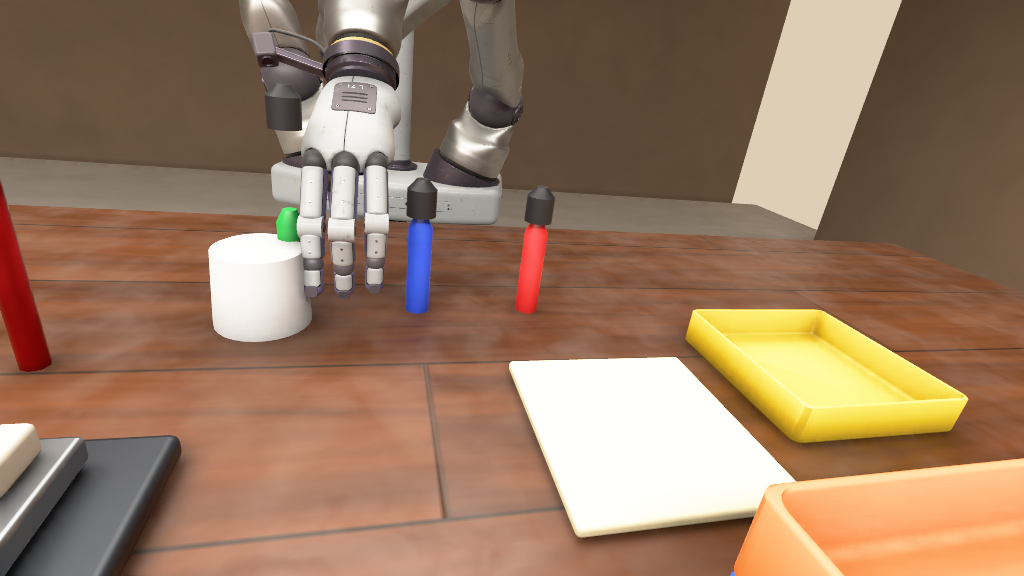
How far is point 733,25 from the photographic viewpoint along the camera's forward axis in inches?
182.98

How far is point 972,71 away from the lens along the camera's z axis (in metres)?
2.923

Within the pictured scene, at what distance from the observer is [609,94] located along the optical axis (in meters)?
4.650

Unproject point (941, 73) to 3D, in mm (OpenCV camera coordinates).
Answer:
(2600, -1299, 3084)

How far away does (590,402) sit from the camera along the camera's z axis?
337 mm

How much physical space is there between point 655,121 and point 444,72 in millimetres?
2034

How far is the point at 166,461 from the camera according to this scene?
245mm

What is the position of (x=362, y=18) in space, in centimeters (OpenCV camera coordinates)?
(-12.7, -22.9, 43.4)

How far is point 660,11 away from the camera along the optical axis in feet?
14.605

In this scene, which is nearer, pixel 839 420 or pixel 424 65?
pixel 839 420

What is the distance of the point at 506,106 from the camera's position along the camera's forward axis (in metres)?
1.024

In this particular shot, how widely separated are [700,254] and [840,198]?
12.427 ft

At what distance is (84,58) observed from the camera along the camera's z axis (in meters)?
3.678

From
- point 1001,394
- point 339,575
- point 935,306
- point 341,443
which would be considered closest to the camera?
point 339,575

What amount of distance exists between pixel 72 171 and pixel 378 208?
456.6cm

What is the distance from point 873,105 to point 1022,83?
85.7 cm

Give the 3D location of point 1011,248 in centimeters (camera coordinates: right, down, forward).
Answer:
(267.9, -21.2, 273.3)

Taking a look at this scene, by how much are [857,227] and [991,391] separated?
381.4 centimetres

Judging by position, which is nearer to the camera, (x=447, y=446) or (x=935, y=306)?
(x=447, y=446)

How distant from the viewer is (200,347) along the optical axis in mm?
357

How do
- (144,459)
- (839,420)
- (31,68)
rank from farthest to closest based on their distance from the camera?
(31,68)
(839,420)
(144,459)

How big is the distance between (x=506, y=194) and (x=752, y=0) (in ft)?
9.271

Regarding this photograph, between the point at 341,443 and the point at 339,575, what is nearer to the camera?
the point at 339,575
